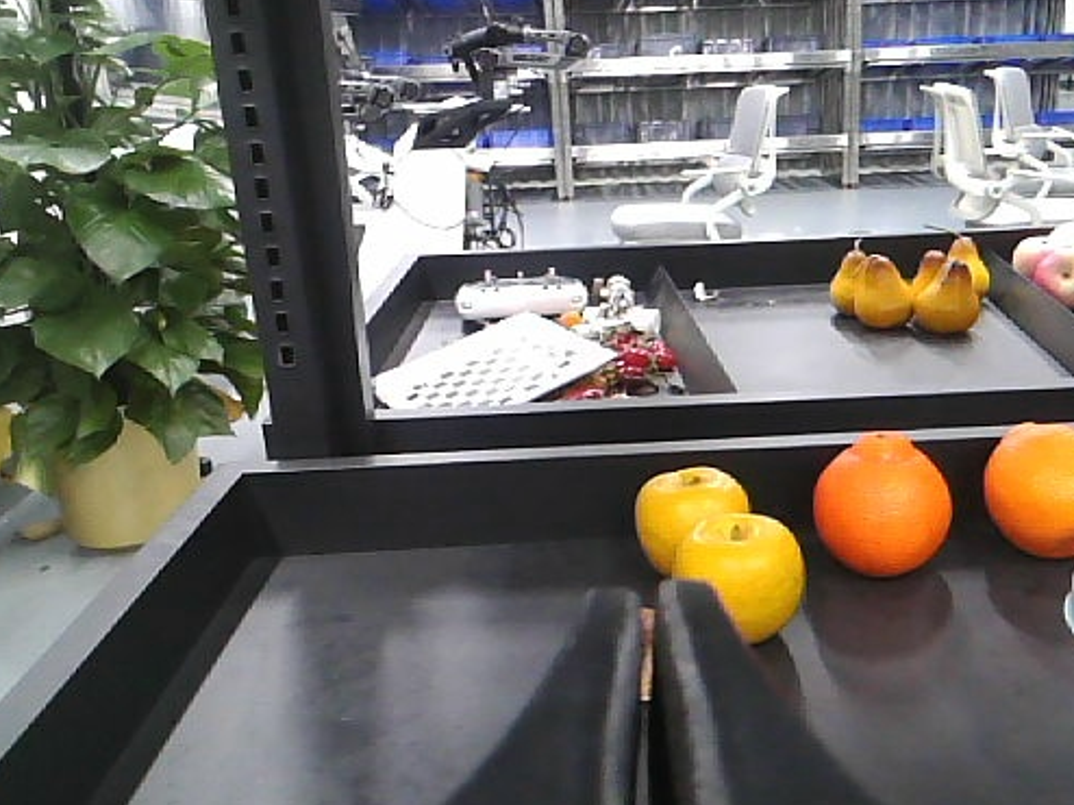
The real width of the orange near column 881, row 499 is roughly 0.091 m.
